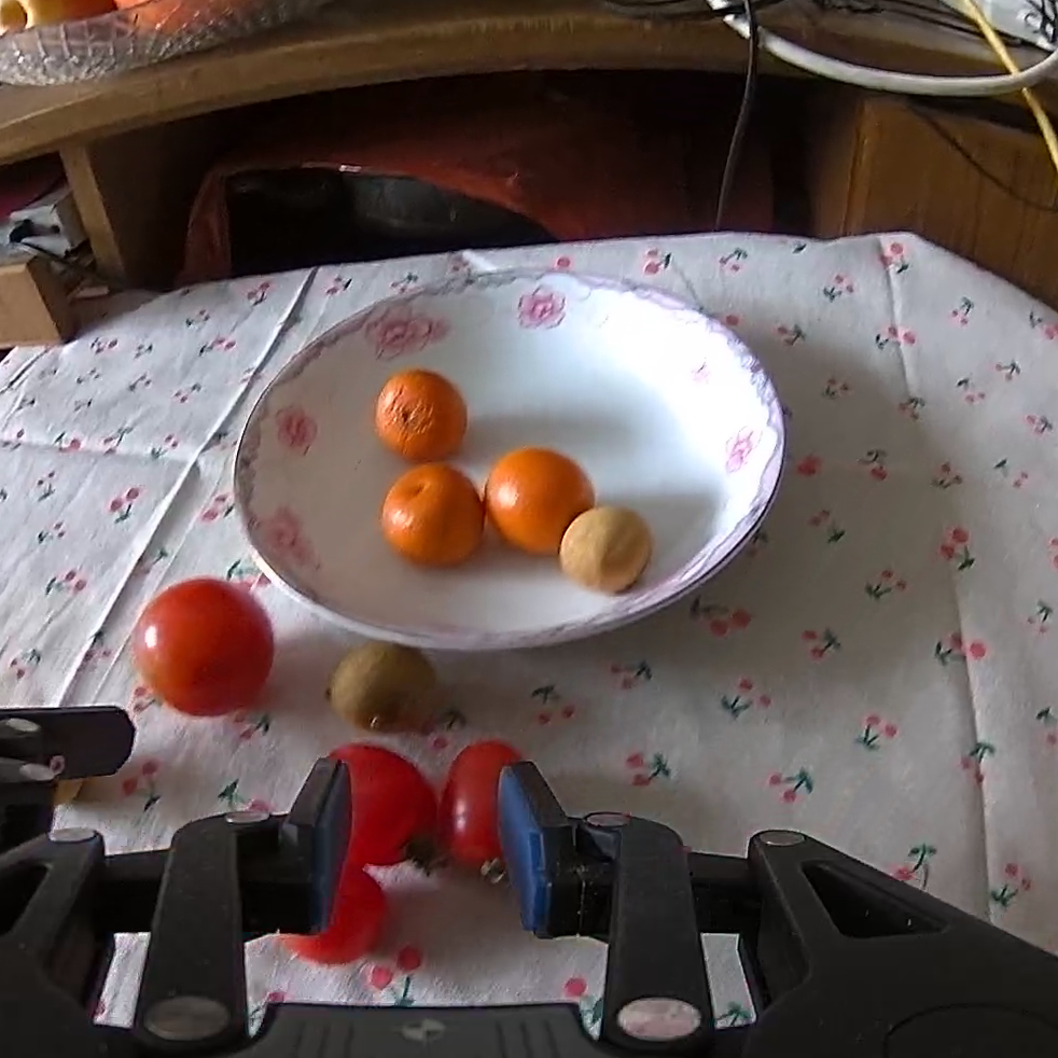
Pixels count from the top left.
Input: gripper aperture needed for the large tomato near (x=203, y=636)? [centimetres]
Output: 4.3 cm
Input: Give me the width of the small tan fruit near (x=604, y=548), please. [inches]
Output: 1.0 in
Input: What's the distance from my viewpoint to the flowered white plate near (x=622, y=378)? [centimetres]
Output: 29.7 cm
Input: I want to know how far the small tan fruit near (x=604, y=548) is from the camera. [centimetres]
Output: 22.2 cm
